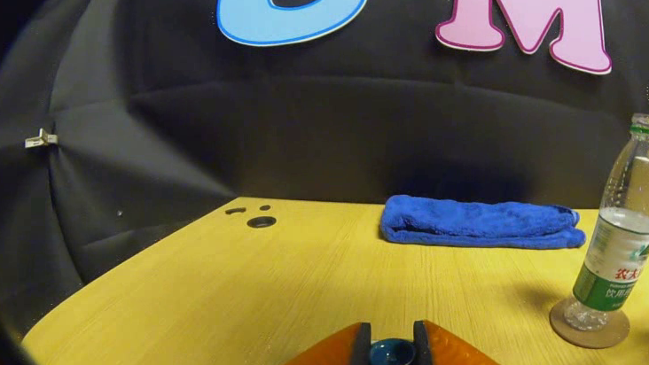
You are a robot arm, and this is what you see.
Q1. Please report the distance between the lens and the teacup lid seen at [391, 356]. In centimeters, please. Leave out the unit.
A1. 10.0

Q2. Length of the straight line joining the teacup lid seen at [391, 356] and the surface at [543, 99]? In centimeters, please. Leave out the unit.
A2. 51.3

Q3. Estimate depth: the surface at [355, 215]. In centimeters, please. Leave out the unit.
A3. 51.9

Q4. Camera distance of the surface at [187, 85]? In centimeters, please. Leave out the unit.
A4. 52.1

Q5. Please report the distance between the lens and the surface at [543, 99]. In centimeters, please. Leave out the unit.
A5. 36.6

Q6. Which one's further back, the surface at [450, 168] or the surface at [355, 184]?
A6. surface at [355, 184]

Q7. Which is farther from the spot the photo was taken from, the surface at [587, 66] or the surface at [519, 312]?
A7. surface at [587, 66]

